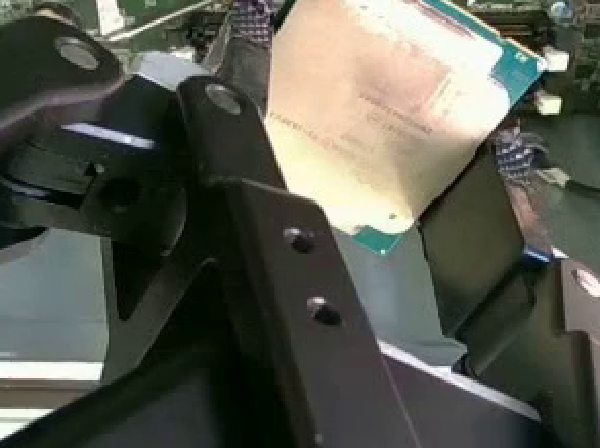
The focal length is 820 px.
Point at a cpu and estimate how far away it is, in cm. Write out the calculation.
Position in the image: (379, 121)
Opposite edges: (273, 37), (470, 162)
Apparent size = sqrt((470 - 273)^2 + (162 - 37)^2) = 233 px
Actual size: about 4.3 cm
Distance from the camera = focal length * actual size / apparent size = 820 * 4.3 / 233 = 15.1 cm
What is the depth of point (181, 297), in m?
0.092
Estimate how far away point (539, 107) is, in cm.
32.6
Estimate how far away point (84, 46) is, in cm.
10.5
